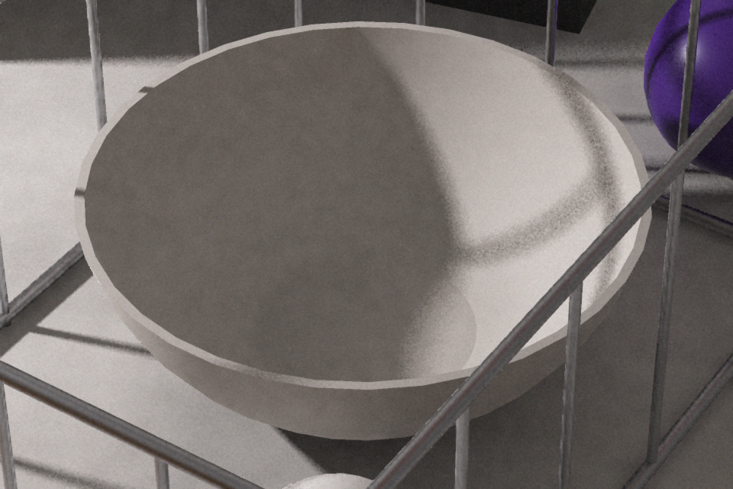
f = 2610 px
Q: Estimate depth: the bowl at (355, 220). [inches] Answer in JSON.
A: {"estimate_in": 33.1}
Q: Can you tell me whether the spot at pixel (119, 29) or the spot at pixel (681, 417) is closer to the camera? Answer in JSON.
A: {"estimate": "spot at pixel (681, 417)"}
Q: I need the actual distance from the bowl at (355, 220) to the spot at pixel (304, 181), not the on-screen one. [inches] Answer in JSON.
A: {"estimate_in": 0.8}
Q: What's the camera's distance to the spot at pixel (519, 66) (inches)? Answer in JSON.
A: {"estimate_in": 32.3}
Q: How far apart, point to point, are the spot at pixel (519, 66) and the spot at pixel (332, 116) (inches)? Answer in JSON.
A: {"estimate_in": 2.5}
